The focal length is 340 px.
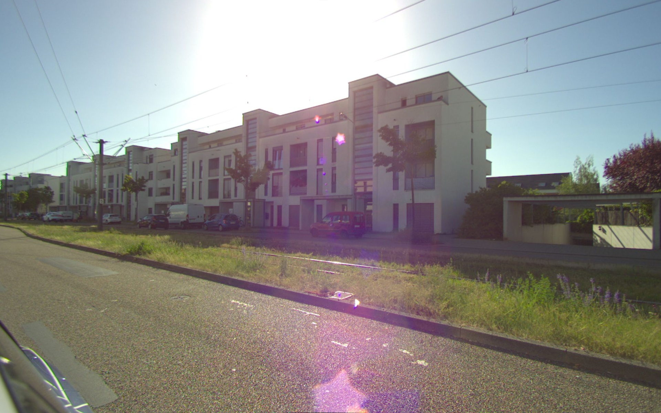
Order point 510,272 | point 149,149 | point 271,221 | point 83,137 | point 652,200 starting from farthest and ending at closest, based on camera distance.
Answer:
point 149,149 → point 271,221 → point 83,137 → point 652,200 → point 510,272

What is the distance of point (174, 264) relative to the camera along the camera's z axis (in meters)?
8.80

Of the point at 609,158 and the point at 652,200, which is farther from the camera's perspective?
the point at 609,158

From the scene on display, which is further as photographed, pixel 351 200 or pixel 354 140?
pixel 351 200

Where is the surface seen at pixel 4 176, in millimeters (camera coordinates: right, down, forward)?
(-48266, -4307, 51739)

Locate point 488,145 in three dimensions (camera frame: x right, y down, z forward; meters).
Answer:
(16.76, -5.99, 35.40)

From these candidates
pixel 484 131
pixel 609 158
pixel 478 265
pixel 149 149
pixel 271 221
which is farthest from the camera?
pixel 149 149

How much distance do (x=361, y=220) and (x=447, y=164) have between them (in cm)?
941

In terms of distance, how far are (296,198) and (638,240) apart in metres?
26.6

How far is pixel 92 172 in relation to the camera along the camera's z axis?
235ft

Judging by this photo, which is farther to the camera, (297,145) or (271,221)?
(271,221)

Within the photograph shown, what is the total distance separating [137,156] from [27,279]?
60720 mm

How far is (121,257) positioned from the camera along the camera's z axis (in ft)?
34.7

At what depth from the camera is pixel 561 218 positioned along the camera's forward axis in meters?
32.0

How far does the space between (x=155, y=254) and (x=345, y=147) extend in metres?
23.2

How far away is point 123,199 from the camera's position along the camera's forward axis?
6217cm

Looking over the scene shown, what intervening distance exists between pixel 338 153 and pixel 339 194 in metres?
3.64

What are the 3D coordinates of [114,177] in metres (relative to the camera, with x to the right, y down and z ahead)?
(-40.05, -5.14, 65.26)

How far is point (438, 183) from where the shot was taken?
84.1 ft

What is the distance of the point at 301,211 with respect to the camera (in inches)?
1187

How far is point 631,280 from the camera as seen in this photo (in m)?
8.00

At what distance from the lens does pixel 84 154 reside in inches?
1073

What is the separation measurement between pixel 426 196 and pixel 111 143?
25586 millimetres
